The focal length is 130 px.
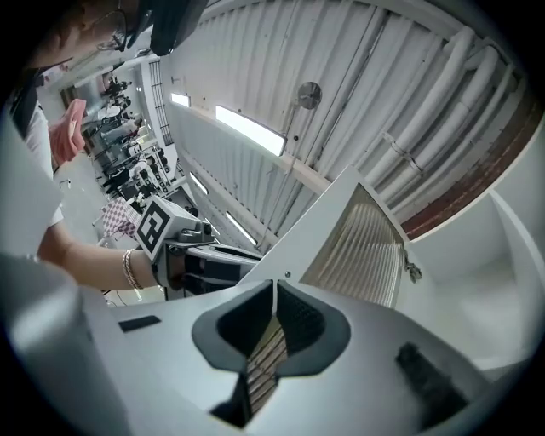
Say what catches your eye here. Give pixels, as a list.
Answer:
- ribbed pane [363,247]

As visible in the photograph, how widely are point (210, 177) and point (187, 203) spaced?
2290mm

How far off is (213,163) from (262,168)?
76.95 inches

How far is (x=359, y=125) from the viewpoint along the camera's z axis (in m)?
0.885

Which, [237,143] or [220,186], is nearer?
[237,143]

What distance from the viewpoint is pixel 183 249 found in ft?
0.406

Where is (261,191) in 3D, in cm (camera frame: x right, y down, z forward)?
(-26.0, -51.9, 249.3)

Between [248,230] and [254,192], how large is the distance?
145.6 cm

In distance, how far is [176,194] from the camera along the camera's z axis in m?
4.635

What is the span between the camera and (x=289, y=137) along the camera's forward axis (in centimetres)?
140.4

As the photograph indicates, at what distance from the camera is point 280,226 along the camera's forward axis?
111.96 inches

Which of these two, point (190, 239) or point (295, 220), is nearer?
point (190, 239)

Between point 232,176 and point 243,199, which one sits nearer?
point 232,176

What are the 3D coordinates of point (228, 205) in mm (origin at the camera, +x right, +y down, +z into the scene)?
(-1368, -348, 3653)

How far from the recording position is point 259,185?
2.426 meters

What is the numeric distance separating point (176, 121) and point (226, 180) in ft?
10.448

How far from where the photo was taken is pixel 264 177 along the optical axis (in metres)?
2.186

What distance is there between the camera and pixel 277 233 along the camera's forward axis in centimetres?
317.9
